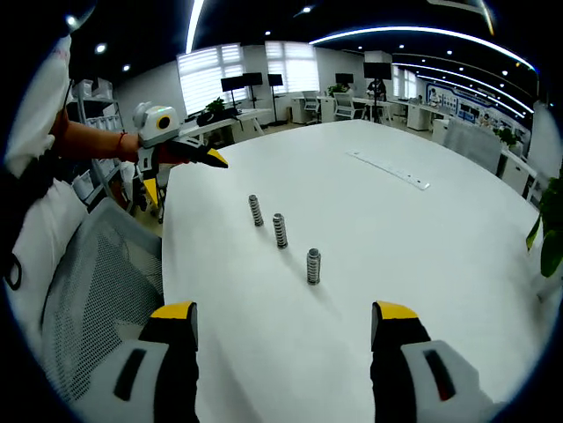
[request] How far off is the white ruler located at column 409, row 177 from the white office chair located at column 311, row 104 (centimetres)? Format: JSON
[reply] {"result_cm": 429}
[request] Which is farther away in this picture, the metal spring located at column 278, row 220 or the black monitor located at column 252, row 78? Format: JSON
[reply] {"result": "black monitor"}
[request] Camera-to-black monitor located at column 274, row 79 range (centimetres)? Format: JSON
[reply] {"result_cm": 377}
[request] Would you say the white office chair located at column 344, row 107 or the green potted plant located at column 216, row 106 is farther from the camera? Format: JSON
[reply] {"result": "white office chair"}
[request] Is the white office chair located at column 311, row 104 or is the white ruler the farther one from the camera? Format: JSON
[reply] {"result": "white office chair"}
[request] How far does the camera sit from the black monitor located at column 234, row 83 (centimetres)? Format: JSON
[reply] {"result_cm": 333}
